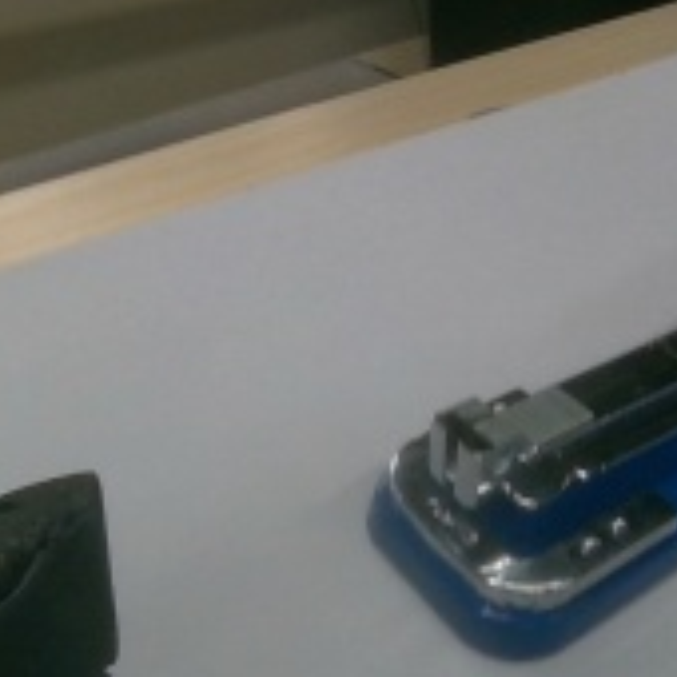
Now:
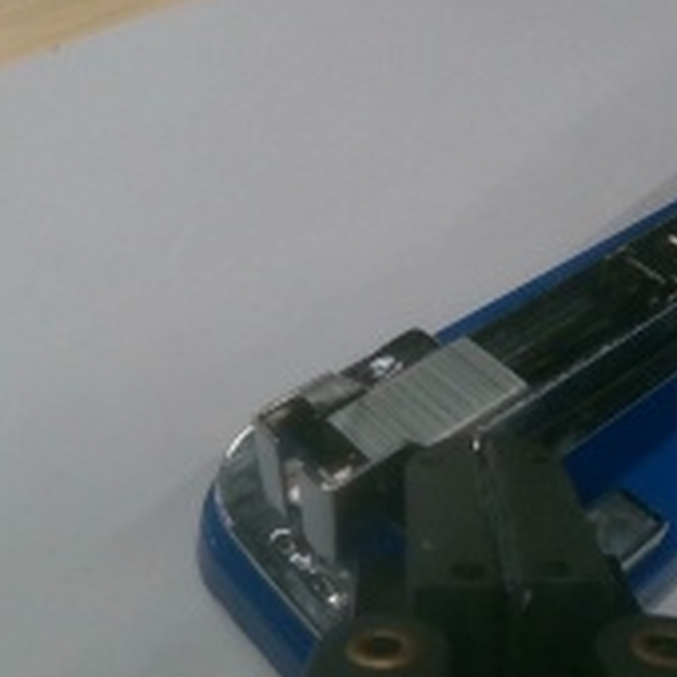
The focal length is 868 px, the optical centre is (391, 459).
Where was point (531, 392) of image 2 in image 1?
[596, 421]
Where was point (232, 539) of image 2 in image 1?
[401, 508]
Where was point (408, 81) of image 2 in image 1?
[511, 225]
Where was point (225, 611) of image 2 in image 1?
[384, 559]
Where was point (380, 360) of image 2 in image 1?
[497, 405]
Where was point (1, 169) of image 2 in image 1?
[218, 271]
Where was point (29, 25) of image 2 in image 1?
[218, 167]
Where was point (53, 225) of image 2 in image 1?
[257, 311]
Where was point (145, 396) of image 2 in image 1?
[326, 426]
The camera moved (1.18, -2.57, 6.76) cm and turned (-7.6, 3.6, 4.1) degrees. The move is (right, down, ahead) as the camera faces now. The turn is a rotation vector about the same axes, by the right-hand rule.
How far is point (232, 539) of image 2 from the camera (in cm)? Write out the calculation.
Same point in image 1: (401, 508)
Lens distortion: small
Without the rotation = (401, 508) rotated by (7.6, -3.6, -4.1) degrees = (346, 394)
Shift in y = 394 - 539 = -145 px
Pixels from centre = 394 - 459 = -65 px
Depth = (focal length * move down - pixels from centre * move ahead) / shift = (868 * (-2.57) - (-65) * 6.76) / (-145) = (-2230.76 - (-439.4)) / (-145) = -1791.36 / (-145) = 12.4 cm
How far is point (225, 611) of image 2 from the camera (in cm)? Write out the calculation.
Same point in image 1: (384, 559)
Lens distortion: small
Without the rotation = (384, 559) rotated by (7.6, -3.6, -4.1) degrees = (333, 446)
Shift in y = 446 - 611 = -165 px
Pixels from centre = 446 - 459 = -13 px
Depth = (focal length * move down - pixels from centre * move ahead) / shift = (868 * (-2.57) - (-13) * 6.76) / (-165) = (-2230.76 - (-87.88)) / (-165) = -2142.88 / (-165) = 13.0 cm
